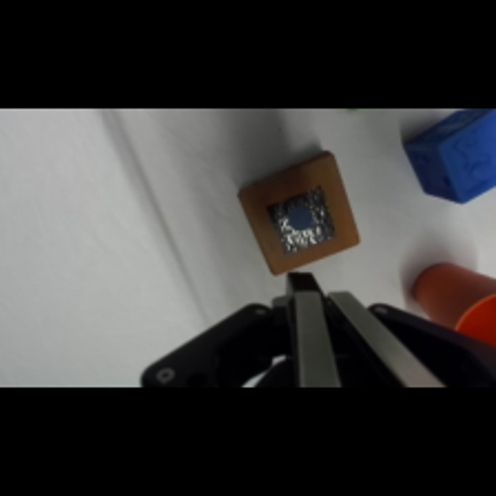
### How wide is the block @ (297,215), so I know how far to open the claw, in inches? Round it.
3

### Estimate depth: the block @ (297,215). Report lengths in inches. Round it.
10

